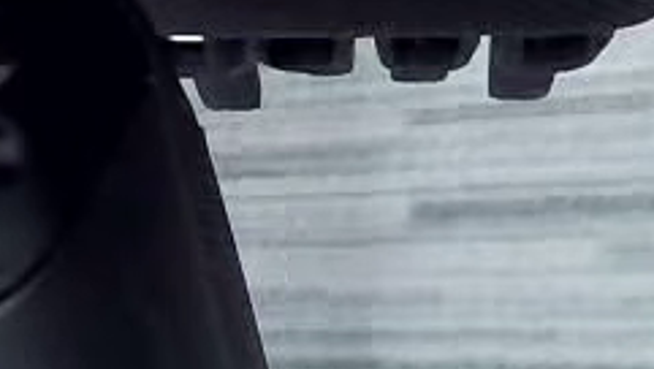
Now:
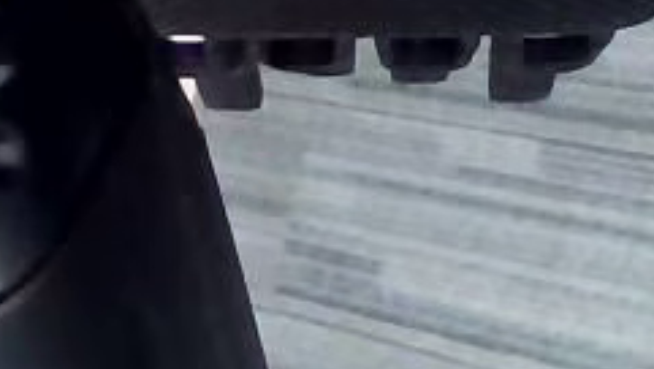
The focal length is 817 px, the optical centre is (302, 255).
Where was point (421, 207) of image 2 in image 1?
hidden
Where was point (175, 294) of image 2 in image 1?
on the gripper
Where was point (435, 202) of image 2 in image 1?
hidden
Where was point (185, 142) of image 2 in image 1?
on the gripper
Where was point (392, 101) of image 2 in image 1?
out of view
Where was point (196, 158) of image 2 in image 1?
on the gripper
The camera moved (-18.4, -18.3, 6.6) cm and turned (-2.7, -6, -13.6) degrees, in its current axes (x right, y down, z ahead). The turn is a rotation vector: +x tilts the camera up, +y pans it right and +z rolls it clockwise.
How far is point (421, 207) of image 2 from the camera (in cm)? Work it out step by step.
Same point in image 1: hidden, so can't triangulate
Depth ~ 62.8 cm
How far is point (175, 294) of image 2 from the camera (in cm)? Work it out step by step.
Same point in image 1: it moves with the camera, so can't triangulate
Depth ~ 6.0 cm
